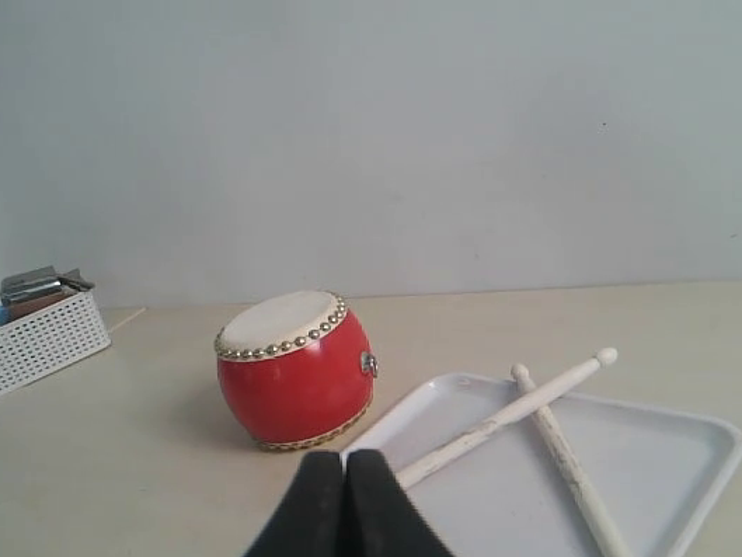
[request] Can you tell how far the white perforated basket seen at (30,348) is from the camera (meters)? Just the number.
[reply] 1.011
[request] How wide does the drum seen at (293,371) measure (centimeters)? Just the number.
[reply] 13.9
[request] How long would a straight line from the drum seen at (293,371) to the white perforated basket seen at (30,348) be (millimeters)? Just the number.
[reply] 596
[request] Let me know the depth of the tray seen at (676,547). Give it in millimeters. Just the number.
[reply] 384
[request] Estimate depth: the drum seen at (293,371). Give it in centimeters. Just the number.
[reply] 57.8
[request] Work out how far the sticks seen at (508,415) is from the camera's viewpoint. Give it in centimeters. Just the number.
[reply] 52.2
